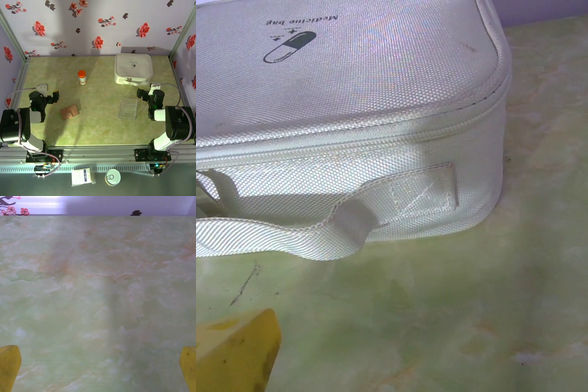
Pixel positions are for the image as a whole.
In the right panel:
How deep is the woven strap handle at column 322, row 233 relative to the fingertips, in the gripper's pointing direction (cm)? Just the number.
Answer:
5.5
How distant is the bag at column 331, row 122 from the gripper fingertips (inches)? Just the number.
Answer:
3.5
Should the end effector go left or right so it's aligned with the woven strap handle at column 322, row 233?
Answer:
left
